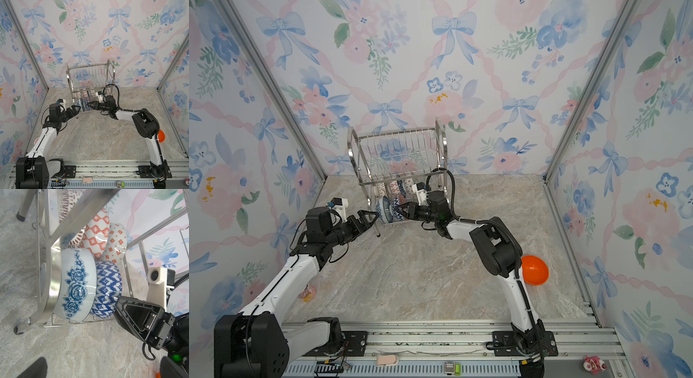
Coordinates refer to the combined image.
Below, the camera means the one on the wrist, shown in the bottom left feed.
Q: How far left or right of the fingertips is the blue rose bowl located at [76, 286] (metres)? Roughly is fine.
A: Just about 0.03m to the left.
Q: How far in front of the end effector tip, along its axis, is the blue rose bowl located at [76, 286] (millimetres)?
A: Looks like 78mm.
